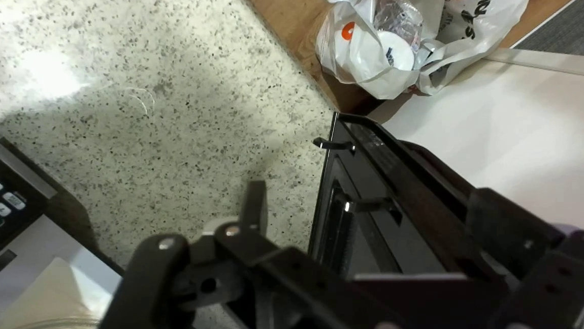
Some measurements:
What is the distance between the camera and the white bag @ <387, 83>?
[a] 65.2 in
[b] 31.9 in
b
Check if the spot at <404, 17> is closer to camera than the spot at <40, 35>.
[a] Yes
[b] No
b
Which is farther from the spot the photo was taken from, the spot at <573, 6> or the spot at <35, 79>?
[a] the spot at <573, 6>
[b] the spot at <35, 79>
a
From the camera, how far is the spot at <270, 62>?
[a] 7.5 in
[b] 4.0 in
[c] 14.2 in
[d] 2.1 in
c
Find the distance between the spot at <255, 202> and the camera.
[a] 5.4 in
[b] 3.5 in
a
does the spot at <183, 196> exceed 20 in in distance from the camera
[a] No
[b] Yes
a
